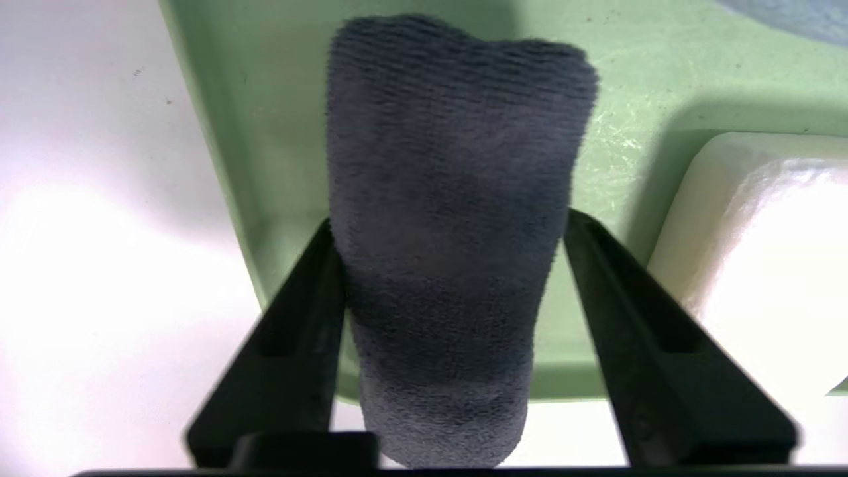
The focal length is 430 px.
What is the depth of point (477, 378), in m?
0.105
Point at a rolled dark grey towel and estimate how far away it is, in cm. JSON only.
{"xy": [451, 218], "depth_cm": 8.4}
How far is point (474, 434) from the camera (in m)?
0.116
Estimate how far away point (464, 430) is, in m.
0.114
